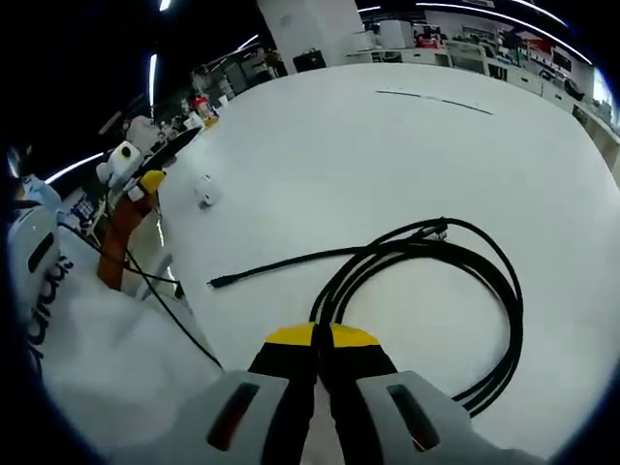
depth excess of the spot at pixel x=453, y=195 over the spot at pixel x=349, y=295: 26 mm.
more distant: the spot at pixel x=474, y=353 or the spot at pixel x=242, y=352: The spot at pixel x=242, y=352.
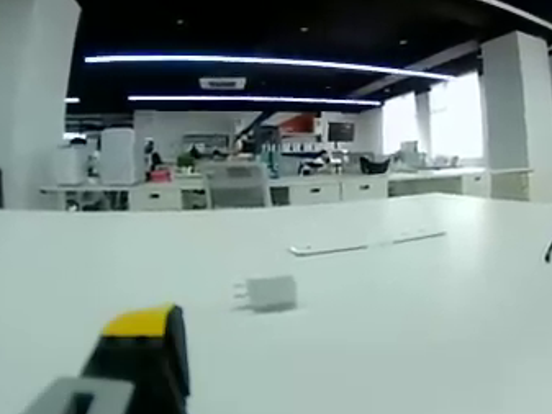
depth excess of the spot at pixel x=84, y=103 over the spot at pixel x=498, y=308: 5603 mm.
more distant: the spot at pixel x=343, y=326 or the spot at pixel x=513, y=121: The spot at pixel x=513, y=121.
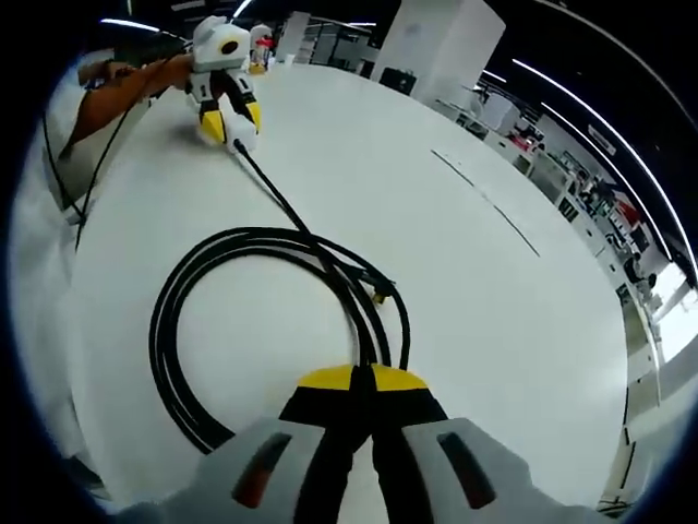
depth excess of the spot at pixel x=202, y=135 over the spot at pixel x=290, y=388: 128 mm.
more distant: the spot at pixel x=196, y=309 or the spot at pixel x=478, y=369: The spot at pixel x=478, y=369.
